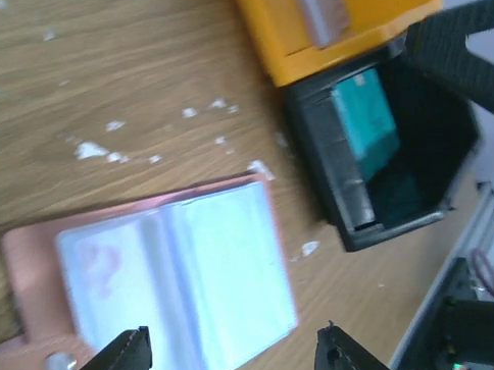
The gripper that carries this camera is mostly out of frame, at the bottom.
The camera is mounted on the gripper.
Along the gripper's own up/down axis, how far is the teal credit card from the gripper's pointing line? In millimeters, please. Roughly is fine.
12mm up
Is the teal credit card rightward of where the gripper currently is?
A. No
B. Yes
B
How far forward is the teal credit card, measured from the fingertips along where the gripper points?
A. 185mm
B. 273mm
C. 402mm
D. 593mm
B
